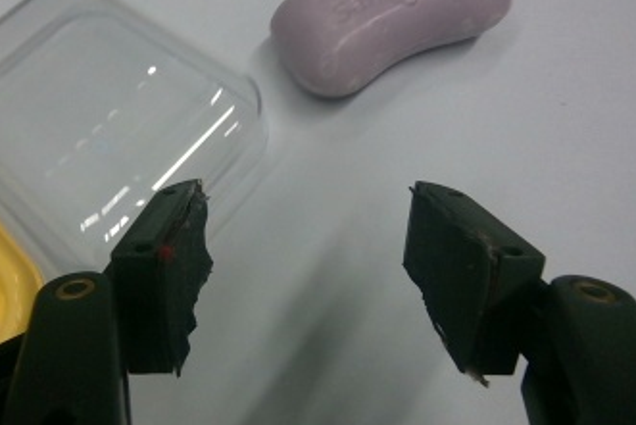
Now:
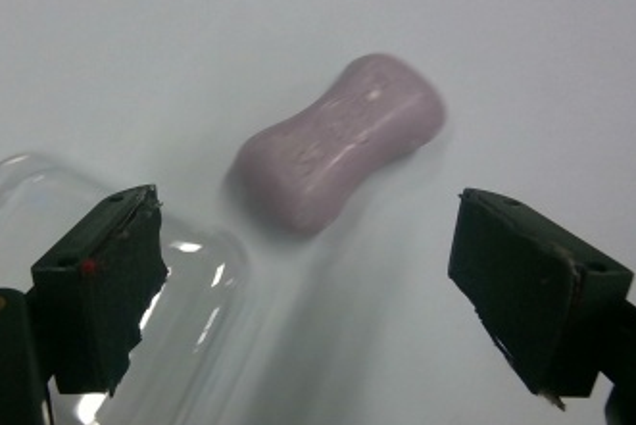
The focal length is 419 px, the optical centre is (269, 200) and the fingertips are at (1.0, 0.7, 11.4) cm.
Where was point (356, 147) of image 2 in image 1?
[402, 8]
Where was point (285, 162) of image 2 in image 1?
[321, 9]
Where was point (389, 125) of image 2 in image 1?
out of view
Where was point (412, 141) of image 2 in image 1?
[467, 18]
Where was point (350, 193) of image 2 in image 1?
[391, 65]
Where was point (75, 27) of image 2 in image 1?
out of view
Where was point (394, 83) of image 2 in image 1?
out of view
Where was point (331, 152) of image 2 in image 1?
[373, 8]
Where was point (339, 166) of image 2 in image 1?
[378, 22]
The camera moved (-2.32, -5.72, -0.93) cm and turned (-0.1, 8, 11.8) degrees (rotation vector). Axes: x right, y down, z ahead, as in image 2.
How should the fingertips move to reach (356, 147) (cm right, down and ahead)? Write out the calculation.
In image 1: (402, 8)
Lens distortion: small
With the camera's turn undone = (402, 8) rotated by (0.1, -8, -11.8) degrees = (300, -4)
Parallax in y = -4 − 147 = -151 px
Pixels from centre = -4 − 200 = -204 px
Depth = (focal length × move down − pixels from centre × move ahead) / parallax = (419 × (-5.72) − (-204) × (-0.93)) / (-151) = (-2396.68 − 189.72) / (-151) = -2586.4 / (-151) = 17.1 cm
Right of the camera = (x − centre x) × depth / focal length = (356 − 269) × 17.1 / 419 = 3.6 cm
Down from the camera = (y − centre y) × depth / focal length = (147 − 200) × 17.1 / 419 = -2.2 cm
Offset = (right, down, depth) − fingertips = (3.6, -2.2, 17.1) − (1.0, 0.7, 11.4) = (2.6, -2.9, 5.7) cm
Would the fingertips close on that exact spot? no
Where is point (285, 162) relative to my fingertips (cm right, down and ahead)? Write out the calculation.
In image 1: (321, 9)
Lens distortion: small
With the camera's turn undone = (321, 9) rotated by (0.1, -8, -11.8) degrees = (223, 8)
Parallax in y = 8 − 162 = -154 px
Pixels from centre = 8 − 200 = -192 px
Depth = (focal length × move down − pixels from centre × move ahead) / parallax = (419 × (-5.72) − (-192) × (-0.93)) / (-154) = (-2396.68 − 178.56) / (-154) = -2575.24 / (-154) = 16.7 cm
Right of the camera = (x − centre x) × depth / focal length = (285 − 269) × 16.7 / 419 = 0.6 cm
Down from the camera = (y − centre y) × depth / focal length = (162 − 200) × 16.7 / 419 = -1.5 cm
Offset = (right, down, depth) − fingertips = (0.6, -1.5, 16.7) − (1.0, 0.7, 11.4) = (-0.4, -2.2, 5.3) cm
Would the fingertips close on that exact spot? no
